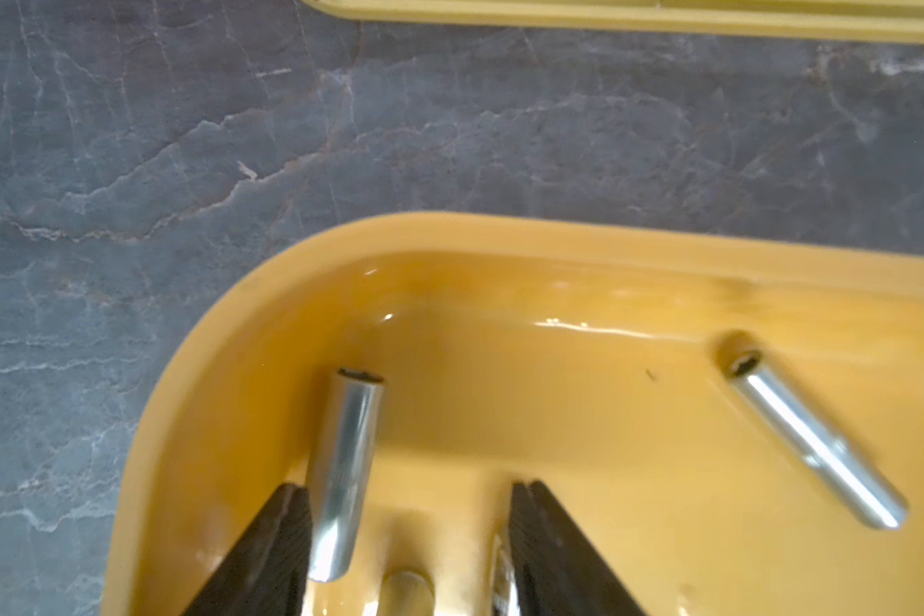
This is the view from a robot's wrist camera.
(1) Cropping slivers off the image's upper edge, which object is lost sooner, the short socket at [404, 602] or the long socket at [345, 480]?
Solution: the long socket
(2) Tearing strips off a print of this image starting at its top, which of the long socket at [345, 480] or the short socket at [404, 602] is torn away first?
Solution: the long socket
